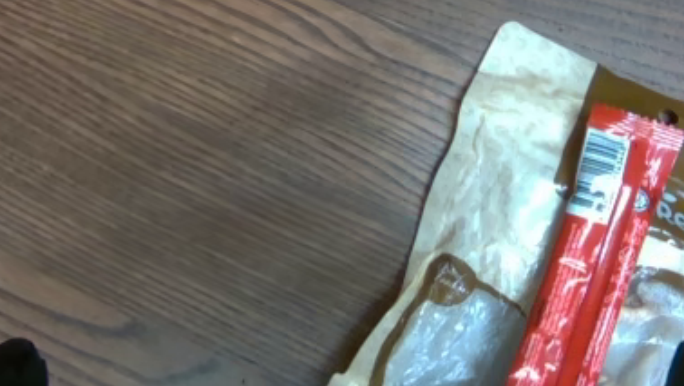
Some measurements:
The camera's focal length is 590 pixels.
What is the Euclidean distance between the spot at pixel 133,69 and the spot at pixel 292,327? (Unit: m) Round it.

approx. 0.13 metres

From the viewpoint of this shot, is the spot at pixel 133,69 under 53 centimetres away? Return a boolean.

true

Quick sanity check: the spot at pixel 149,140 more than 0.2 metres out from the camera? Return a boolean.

true

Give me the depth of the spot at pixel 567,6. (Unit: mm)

approx. 248 millimetres

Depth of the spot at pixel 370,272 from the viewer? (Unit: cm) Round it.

approx. 26 centimetres

